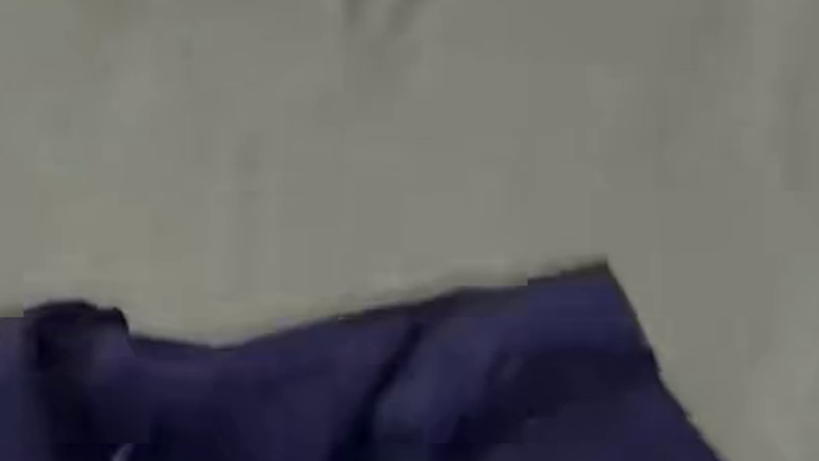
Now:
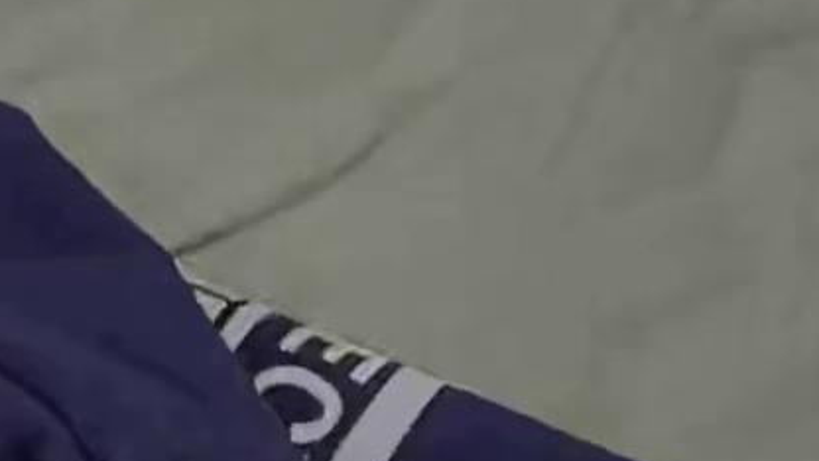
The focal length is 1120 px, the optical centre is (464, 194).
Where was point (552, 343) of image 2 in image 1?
out of view
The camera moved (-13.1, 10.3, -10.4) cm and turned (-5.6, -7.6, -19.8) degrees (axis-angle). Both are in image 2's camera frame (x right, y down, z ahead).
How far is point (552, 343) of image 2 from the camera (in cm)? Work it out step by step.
In image 1: out of view, so can't triangulate
Estimated depth ≈ 33.8 cm
